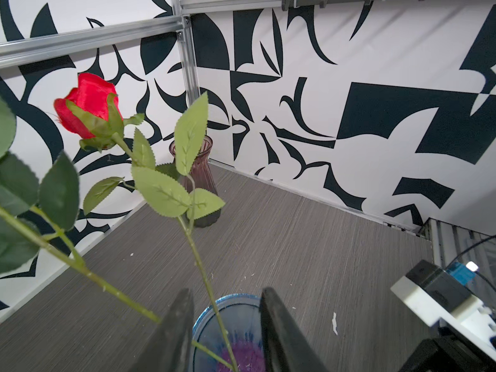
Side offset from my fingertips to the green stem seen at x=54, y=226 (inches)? left 4.0 inches
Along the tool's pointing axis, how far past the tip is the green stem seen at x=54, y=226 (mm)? about 42 millimetres
